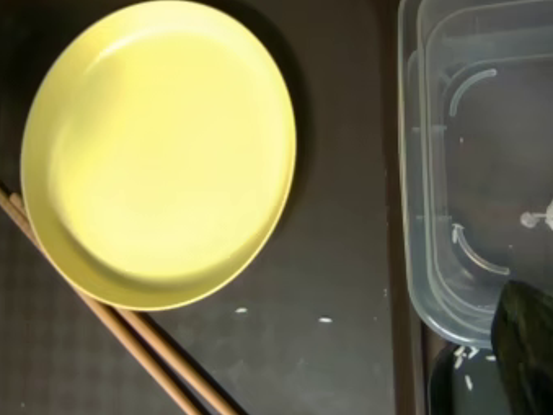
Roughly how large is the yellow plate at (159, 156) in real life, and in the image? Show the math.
True size ≈ 18.6 cm
Opposite edges: (158, 0), (158, 307)
Size in pixels = 307 − 0 = 307 px
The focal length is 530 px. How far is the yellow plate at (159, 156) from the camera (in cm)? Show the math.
Depth = focal length × true size / size in pixels = 530 × 18.6 / 307 = 32.1 cm
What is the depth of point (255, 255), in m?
0.285
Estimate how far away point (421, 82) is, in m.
0.185
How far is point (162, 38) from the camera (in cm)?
34.1
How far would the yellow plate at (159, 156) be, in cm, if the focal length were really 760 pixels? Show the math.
Depth = focal length × true size / size in pixels = 760 × 18.6 / 307 = 46.0 cm
